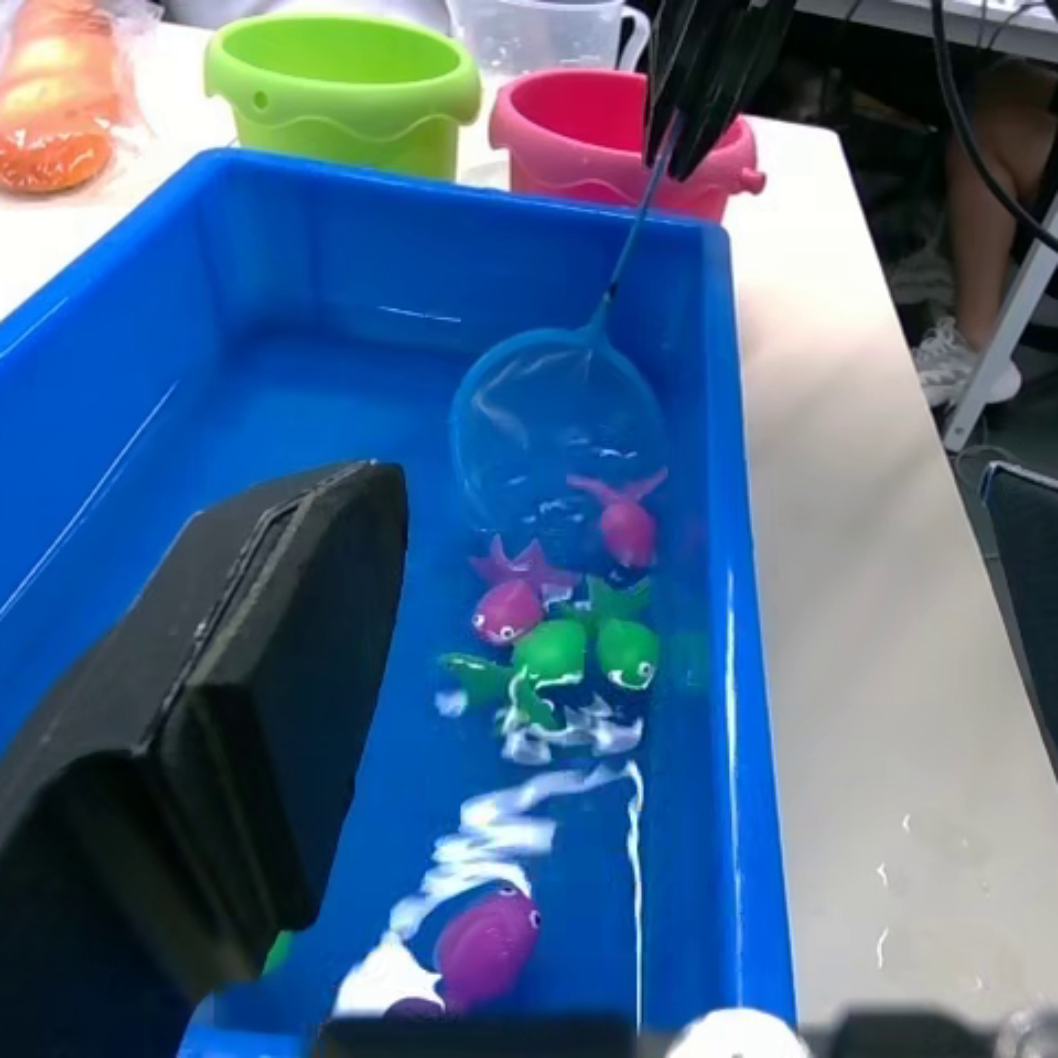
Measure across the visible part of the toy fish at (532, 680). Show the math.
True size: about 3.1 cm
Edge pixels: (471, 701), (582, 664)
Size in the image = sqrt((582 - 471)^2 + (701 - 664)^2) = 117 px
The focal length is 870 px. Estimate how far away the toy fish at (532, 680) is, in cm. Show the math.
Distance from the camera = focal length * true size / size in the image = 870 * 3.1 / 117 = 23.1 cm
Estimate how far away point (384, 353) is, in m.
0.35
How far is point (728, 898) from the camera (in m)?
0.15
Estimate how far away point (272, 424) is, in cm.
31.3
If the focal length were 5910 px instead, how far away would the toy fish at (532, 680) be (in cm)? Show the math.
Distance from the camera = focal length * true size / size in the image = 5910 * 3.1 / 117 = 156.6 cm
